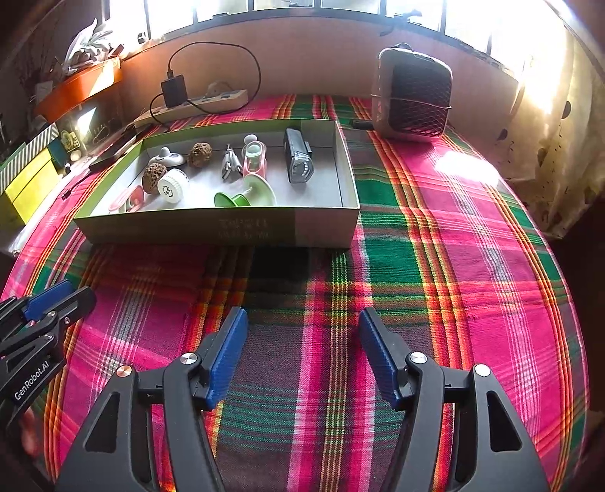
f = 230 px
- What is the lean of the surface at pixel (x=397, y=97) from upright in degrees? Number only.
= 6
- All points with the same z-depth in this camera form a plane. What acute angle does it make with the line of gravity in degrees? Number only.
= 50
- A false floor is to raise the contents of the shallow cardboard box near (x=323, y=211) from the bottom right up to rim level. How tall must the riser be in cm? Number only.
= 3
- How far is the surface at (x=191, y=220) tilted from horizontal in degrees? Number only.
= 90
